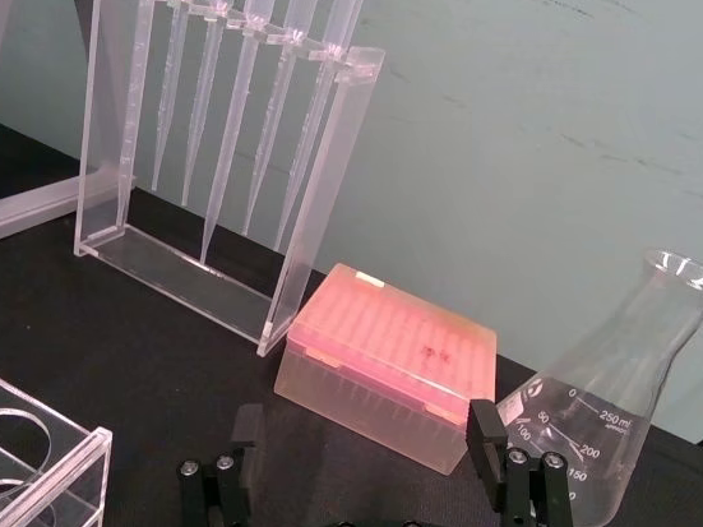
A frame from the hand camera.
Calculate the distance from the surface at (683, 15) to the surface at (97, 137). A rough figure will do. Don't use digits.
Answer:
Five hundred sixty-eight millimetres.
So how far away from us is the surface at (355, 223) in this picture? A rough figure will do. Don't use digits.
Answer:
Seven hundred thirty millimetres.
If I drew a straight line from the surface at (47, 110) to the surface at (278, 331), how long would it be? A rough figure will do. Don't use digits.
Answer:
Seven hundred twenty-six millimetres.
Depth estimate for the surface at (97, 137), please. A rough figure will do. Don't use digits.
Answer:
Three hundred one millimetres.
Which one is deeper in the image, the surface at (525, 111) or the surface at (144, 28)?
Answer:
The surface at (525, 111).
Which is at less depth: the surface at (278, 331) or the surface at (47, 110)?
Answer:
The surface at (278, 331).
